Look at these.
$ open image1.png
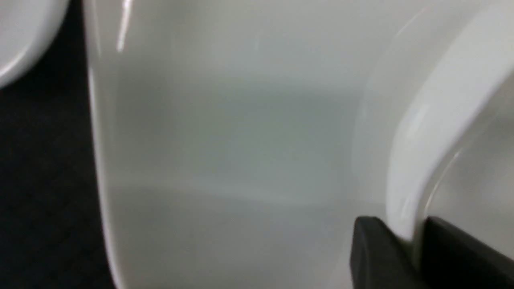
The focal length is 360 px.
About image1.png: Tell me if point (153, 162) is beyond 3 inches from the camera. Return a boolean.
True
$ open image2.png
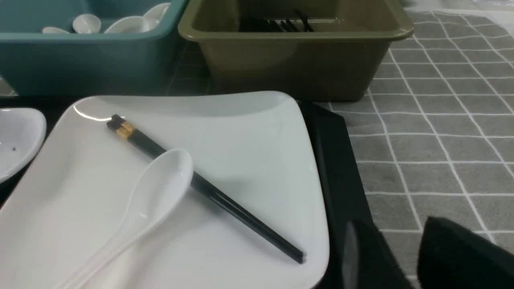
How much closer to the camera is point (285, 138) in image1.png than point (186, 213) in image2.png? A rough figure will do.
6 inches
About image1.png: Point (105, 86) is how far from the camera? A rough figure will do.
5 inches
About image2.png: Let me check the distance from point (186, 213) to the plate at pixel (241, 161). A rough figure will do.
3 inches
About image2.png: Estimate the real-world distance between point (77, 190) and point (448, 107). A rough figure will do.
15 inches
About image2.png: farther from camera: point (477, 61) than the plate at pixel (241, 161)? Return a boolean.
True
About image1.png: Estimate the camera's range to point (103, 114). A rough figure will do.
5 inches
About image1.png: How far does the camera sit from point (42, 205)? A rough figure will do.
6 inches
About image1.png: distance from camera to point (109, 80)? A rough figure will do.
5 inches
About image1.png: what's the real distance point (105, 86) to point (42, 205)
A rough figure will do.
2 inches
